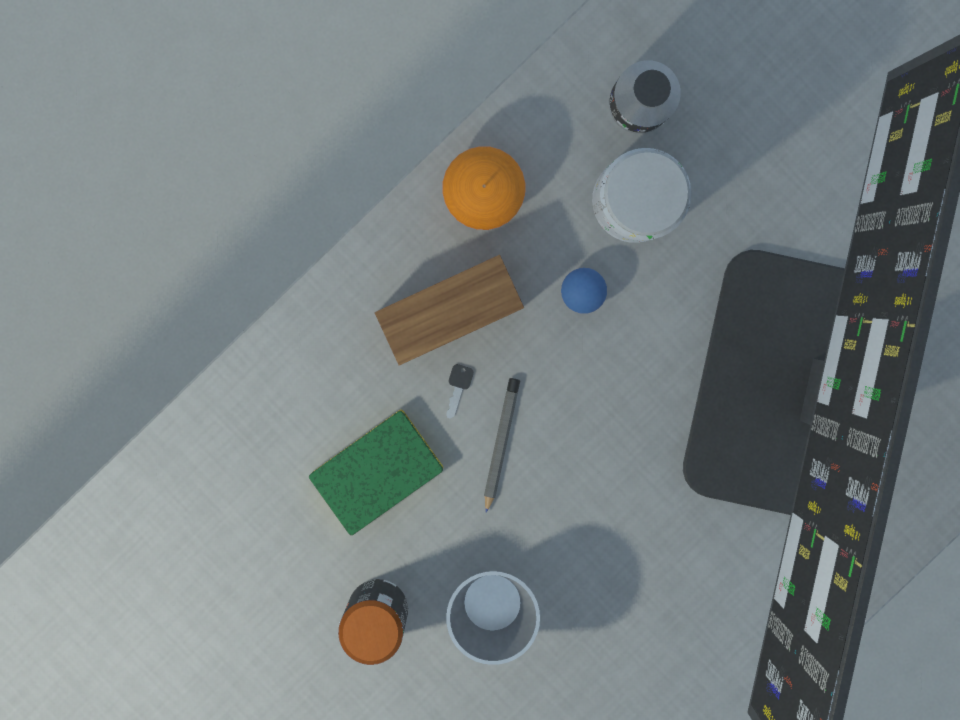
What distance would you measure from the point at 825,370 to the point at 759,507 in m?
0.187

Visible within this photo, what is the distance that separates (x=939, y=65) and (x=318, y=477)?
25.48 inches

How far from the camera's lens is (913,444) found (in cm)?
185.3

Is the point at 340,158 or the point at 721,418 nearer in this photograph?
the point at 721,418

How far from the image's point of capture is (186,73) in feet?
8.527

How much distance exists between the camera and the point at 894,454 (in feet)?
4.579

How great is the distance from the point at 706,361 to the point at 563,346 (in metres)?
0.125

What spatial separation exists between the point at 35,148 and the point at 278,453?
2.962 ft

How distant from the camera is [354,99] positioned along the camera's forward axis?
2.600 m

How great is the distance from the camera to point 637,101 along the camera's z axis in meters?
1.716

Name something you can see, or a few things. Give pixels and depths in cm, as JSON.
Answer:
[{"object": "pencil", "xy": [501, 441], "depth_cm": 184.3}, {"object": "ball", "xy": [584, 290], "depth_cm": 180.8}]

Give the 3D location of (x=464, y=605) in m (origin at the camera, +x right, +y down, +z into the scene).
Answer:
(-0.014, 0.215, 1.851)

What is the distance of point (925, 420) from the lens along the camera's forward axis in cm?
185.2

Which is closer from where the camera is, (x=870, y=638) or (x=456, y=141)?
(x=456, y=141)

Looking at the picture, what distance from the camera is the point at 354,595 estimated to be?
5.897ft

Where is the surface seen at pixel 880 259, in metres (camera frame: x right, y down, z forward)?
(0.297, -0.075, 1.572)

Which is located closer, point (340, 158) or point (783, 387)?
point (783, 387)

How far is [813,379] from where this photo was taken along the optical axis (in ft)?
5.957
